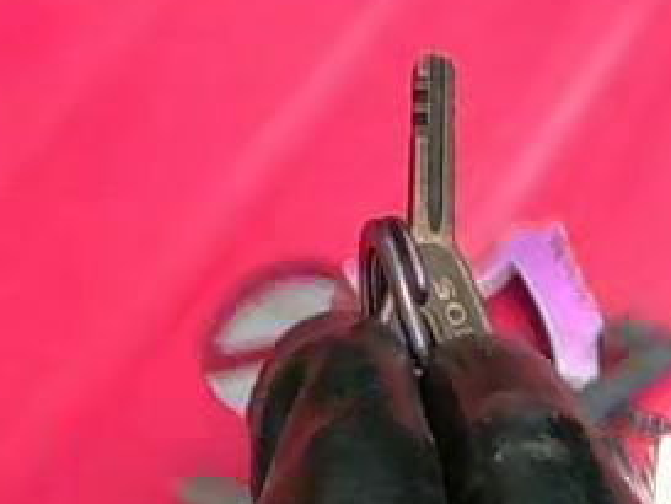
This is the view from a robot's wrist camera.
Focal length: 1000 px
Which is nearer to us in this shot, the spot at pixel <234, 276> or the keys seen at <433, 197>?
1) the keys seen at <433, 197>
2) the spot at pixel <234, 276>
1

Please tell me the depth of the spot at pixel <608, 387> as seen from the camera.
1) 23 centimetres
2) 16 centimetres
3) 32 centimetres
4) 45 centimetres
2

Which is at less depth: the spot at pixel <603, 318> or the spot at pixel <129, 52>?
1) the spot at pixel <129, 52>
2) the spot at pixel <603, 318>
2

